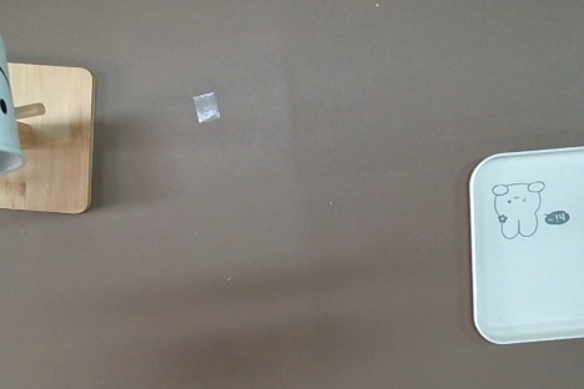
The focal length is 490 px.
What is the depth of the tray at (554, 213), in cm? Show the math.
Real span ≈ 21.7 cm
Opposite edges: (553, 150), (558, 339)
Apparent span = √((558 − 553)² + (339 − 150)²) = 189 px
Depth = focal length × real span ÷ apparent span = 490 × 21.7 ÷ 189 = 56.3 cm
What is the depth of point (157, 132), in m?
0.540
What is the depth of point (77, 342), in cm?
56.7
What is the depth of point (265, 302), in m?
0.560
